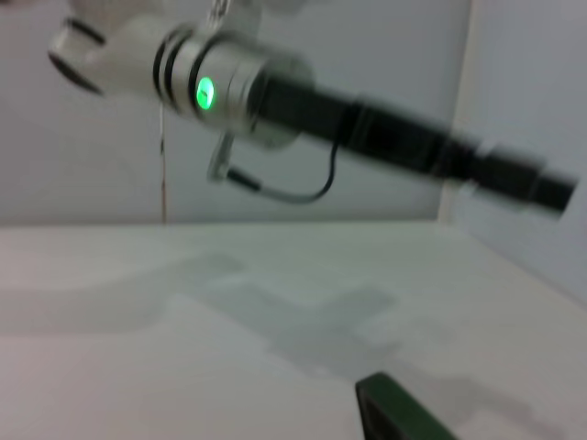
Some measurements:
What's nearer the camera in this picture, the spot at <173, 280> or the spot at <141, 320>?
the spot at <141, 320>

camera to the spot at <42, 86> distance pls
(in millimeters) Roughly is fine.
600 mm

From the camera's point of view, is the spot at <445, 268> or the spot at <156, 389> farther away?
the spot at <445, 268>

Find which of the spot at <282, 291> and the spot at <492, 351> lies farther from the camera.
the spot at <282, 291>

